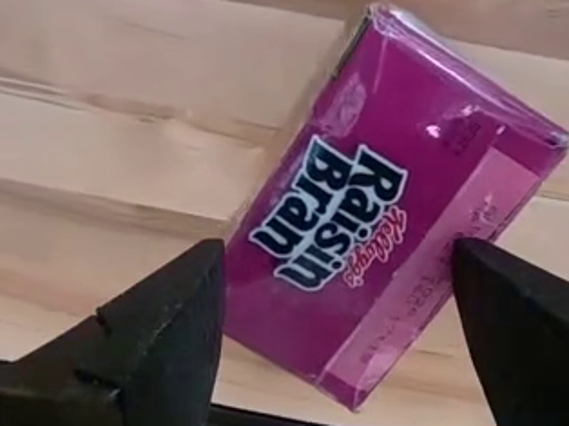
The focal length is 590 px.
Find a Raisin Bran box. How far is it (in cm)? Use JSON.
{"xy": [419, 156], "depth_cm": 10.3}
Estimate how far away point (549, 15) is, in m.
0.210
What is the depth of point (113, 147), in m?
0.241
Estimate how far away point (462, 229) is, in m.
0.106
